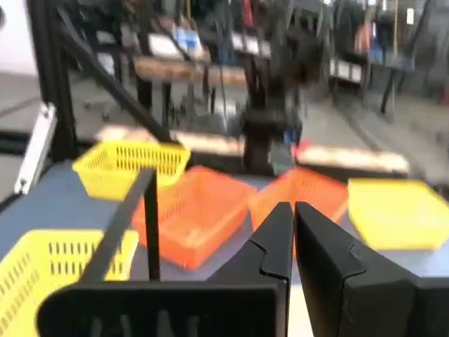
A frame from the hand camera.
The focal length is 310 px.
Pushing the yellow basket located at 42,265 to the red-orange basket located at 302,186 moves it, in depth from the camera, farther
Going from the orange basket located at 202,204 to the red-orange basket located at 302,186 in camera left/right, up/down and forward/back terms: 16.8 centimetres right, 2.6 centimetres up and 5.0 centimetres forward.
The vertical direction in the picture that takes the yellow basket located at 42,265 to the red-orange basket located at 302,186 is up.
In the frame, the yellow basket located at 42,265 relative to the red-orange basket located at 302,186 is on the left.
